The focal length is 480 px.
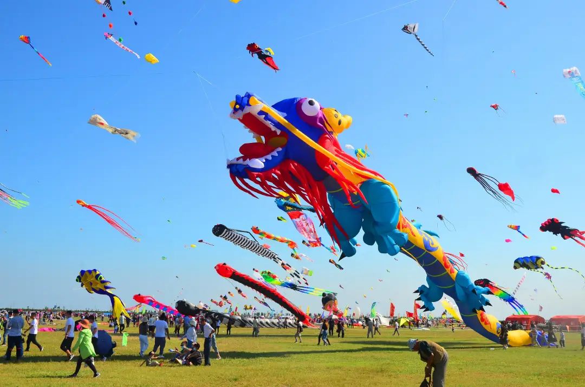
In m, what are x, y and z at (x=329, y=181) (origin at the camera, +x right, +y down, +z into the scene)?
(1.27, -0.41, 16.64)

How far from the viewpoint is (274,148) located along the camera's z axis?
15609mm

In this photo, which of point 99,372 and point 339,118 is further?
point 339,118

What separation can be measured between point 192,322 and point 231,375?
115 inches

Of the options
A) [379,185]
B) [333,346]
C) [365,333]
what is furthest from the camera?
[365,333]

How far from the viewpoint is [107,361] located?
1398 cm

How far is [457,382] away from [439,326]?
195ft

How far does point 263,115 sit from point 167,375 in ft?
25.9

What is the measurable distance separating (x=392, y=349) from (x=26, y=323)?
30816 millimetres

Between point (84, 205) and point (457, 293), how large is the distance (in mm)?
17353

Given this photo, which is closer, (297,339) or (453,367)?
(453,367)

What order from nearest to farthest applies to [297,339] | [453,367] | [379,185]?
1. [453,367]
2. [379,185]
3. [297,339]

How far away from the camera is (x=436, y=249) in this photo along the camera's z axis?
21938 mm

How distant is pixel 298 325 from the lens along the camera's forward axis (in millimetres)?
25969

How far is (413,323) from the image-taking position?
5681 centimetres

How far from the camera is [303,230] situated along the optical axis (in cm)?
2512

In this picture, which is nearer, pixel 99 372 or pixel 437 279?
pixel 99 372

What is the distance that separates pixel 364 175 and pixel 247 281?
19.5 meters

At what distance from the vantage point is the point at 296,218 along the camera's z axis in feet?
79.1

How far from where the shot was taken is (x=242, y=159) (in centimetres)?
1505

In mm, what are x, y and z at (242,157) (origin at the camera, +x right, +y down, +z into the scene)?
(-1591, -1152, 15250)

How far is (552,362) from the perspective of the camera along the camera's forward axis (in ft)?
53.5

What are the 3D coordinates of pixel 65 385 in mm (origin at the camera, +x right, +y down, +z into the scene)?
(-4635, 3911, 9797)
